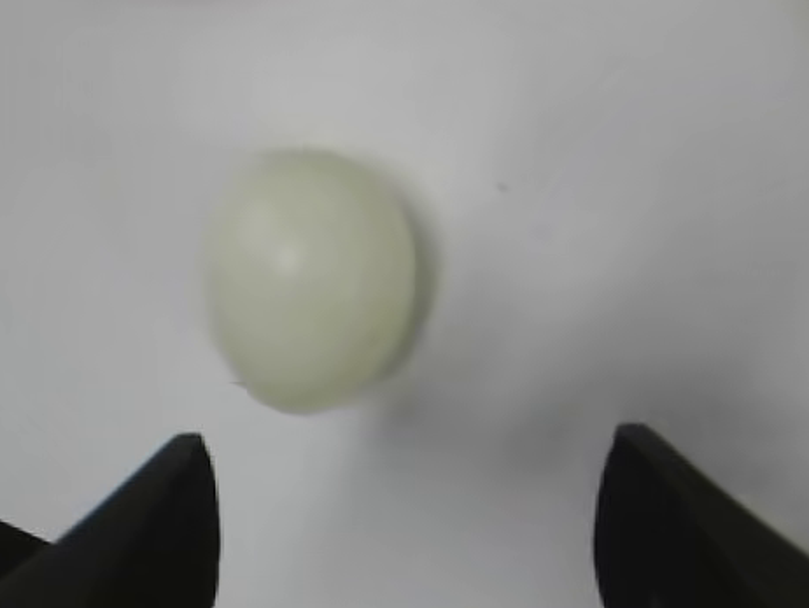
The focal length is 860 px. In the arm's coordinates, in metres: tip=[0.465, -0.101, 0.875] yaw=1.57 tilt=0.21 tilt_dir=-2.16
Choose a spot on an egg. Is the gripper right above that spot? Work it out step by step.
Egg: at (314, 277)
Where the gripper would land: (470, 313)
Error right in the image: about -0.027 m
Error up in the image: about 0.019 m
Image right, in the arm's axes = (cos(yaw), sin(yaw)) = (cos(1.57), sin(1.57)) = (0.001, 1.000)
Image up, in the arm's axes = (-sin(yaw), cos(yaw)) = (-1.000, 0.001)
Move = error right * image right + error up * image up = -0.027 * (0.001, 1.000) + 0.019 * (-1.000, 0.001) = (-0.019, -0.027) m
New position = tip + move = (0.465, -0.101) + (-0.019, -0.027) = (0.446, -0.128) m
Distance to move = sqrt((-0.019)^2 + (-0.027)^2) = 0.033 m
Lined up (within 0.02 m)? 0.033 >= 0.02, so no
